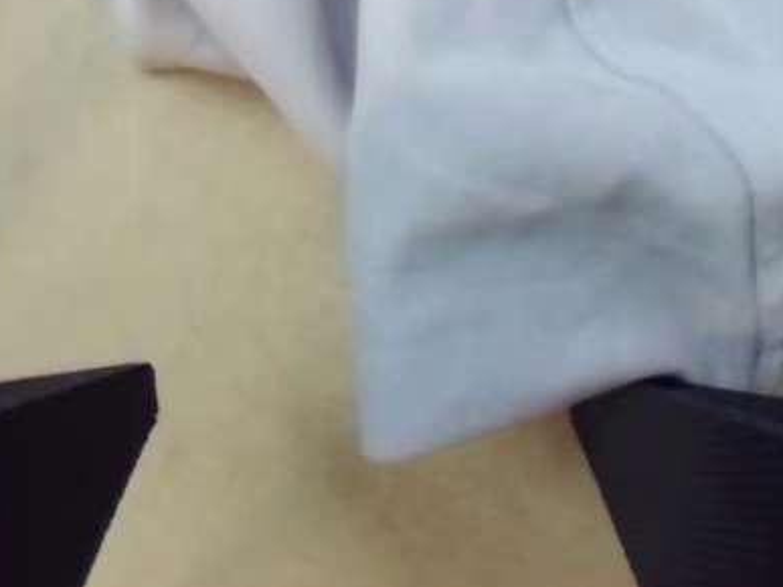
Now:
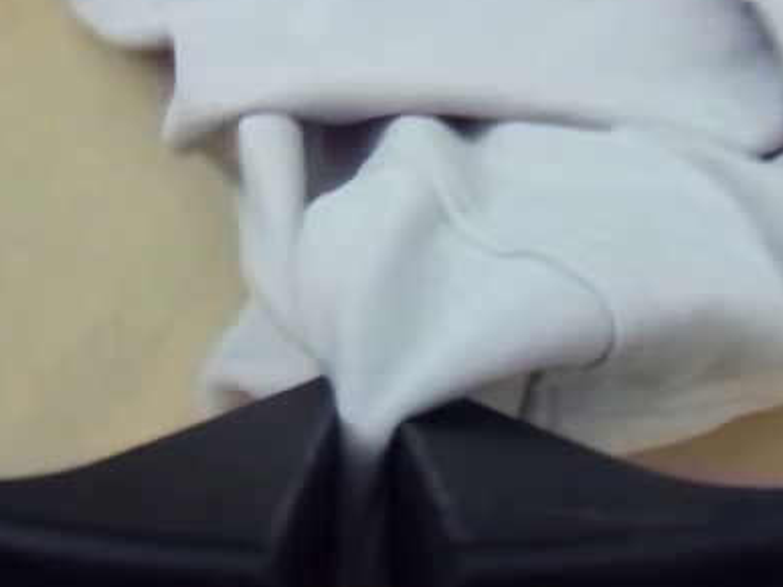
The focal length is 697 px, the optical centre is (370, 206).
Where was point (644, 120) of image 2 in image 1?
out of view
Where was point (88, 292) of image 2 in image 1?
out of view
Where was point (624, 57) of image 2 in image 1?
out of view
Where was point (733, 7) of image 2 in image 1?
out of view
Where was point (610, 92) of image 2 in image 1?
out of view
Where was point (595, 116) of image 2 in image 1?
out of view
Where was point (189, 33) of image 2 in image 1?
out of view
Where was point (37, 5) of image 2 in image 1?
out of view
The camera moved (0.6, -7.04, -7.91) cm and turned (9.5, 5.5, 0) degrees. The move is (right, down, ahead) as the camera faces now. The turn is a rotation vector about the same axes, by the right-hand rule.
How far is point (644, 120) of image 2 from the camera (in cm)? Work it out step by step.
Same point in image 1: out of view, so can't triangulate
Depth by eye ≈ 18.5 cm
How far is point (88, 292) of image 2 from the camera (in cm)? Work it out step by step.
Same point in image 1: out of view, so can't triangulate
Depth by eye ≈ 25.3 cm
